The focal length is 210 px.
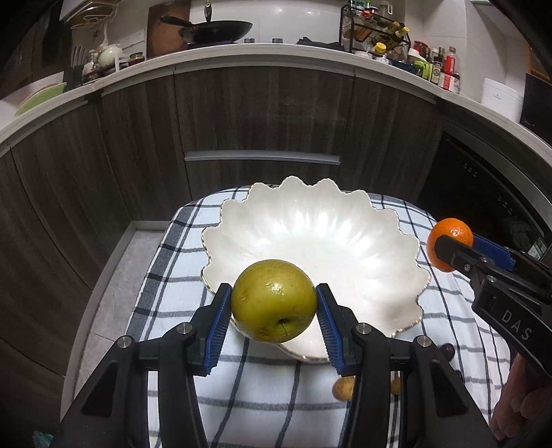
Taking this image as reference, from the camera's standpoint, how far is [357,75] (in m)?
0.49

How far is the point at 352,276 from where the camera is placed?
27.9 cm

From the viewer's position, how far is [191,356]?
6.4cm

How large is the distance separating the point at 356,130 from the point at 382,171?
8.34 inches

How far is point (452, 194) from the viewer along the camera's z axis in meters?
0.55

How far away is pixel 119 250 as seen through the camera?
2.734 ft

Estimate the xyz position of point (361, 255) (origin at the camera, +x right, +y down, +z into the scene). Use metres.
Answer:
(0.136, 0.031, 0.307)

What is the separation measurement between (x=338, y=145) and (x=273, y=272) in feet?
2.32

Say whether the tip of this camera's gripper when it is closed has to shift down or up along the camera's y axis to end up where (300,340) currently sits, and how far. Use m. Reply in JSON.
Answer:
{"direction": "down", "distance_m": 0.077}

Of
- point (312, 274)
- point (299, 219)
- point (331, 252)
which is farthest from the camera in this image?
point (299, 219)

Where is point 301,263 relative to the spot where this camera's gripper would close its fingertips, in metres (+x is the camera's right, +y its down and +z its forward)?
(0.040, 0.004, 0.164)

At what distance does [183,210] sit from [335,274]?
0.929 feet

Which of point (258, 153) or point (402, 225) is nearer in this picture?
point (402, 225)

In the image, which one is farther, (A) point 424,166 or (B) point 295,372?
(A) point 424,166

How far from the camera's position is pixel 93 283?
2.070 feet

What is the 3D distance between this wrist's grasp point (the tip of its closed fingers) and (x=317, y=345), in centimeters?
11.6

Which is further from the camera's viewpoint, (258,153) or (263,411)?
(258,153)

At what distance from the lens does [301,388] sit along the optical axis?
178mm

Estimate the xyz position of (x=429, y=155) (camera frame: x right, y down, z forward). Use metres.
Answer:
(0.634, -0.323, 0.642)

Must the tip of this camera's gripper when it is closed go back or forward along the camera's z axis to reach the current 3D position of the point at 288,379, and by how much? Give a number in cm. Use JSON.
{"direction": "forward", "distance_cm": 5.4}

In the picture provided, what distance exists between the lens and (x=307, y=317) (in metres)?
0.10

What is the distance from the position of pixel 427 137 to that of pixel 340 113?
389 mm

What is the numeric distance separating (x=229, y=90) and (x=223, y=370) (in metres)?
0.71

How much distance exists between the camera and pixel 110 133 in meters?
0.59

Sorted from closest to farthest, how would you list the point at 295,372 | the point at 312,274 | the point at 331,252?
the point at 295,372, the point at 312,274, the point at 331,252

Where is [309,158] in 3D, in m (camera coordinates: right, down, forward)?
(0.133, -0.278, 0.720)
